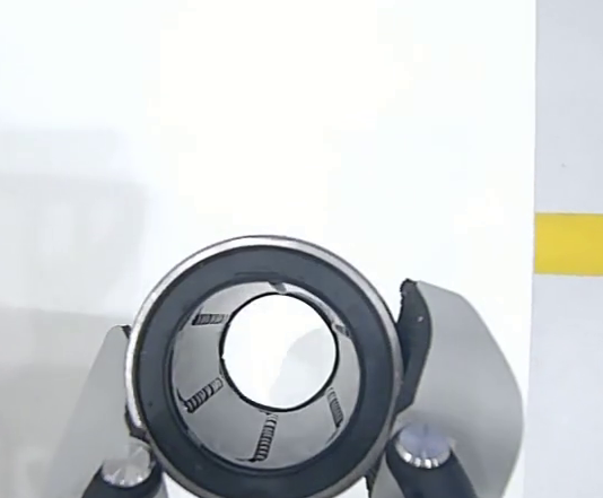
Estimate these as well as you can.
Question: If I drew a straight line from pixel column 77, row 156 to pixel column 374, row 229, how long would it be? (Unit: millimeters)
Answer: 164

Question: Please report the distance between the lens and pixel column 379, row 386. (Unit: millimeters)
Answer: 94

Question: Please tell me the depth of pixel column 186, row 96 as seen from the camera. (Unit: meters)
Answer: 0.293

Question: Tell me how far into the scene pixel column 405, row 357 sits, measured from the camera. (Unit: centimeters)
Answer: 9.7

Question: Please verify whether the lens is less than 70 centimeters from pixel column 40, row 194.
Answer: yes

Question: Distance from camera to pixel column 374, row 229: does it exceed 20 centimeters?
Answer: yes

